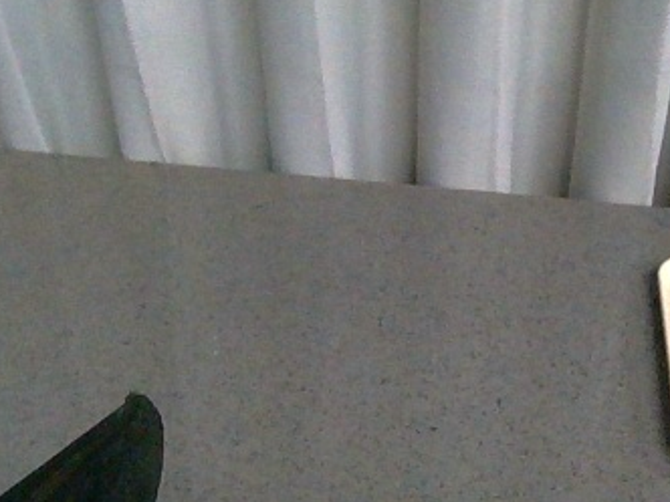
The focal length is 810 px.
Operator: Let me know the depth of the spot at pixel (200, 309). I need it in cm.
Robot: about 56.3 centimetres
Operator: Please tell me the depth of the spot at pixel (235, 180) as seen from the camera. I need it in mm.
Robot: about 759 millimetres
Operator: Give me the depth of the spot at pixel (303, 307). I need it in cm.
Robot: about 56.1 centimetres
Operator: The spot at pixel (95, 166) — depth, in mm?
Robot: about 795 millimetres
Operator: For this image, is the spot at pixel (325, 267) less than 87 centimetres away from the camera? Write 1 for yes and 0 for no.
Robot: 1
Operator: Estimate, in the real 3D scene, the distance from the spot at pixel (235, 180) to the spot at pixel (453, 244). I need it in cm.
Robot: about 23.2 centimetres
